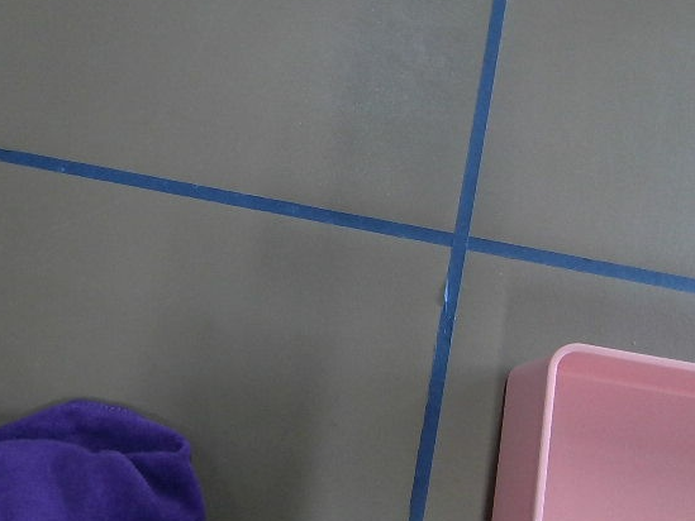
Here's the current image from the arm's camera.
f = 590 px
what depth is point [574, 62] at
A: 83.6 centimeters
B: 159.3 centimeters
C: 43.8 centimeters
-> C
what depth is point [43, 51] at
A: 43.2 centimeters
B: 62.5 centimeters
-> A
what depth is point [163, 349] at
A: 39.6 centimeters
B: 18.7 centimeters
C: 8.8 centimeters
-> A
what depth is point [203, 41] at
A: 43.6 centimeters
B: 27.1 centimeters
-> A
what depth is point [590, 378] at
A: 21.7 centimeters
B: 39.2 centimeters
-> B
what depth is point [652, 459] at
A: 38.4 centimeters
B: 22.0 centimeters
C: 12.6 centimeters
D: 67.0 centimeters
-> A
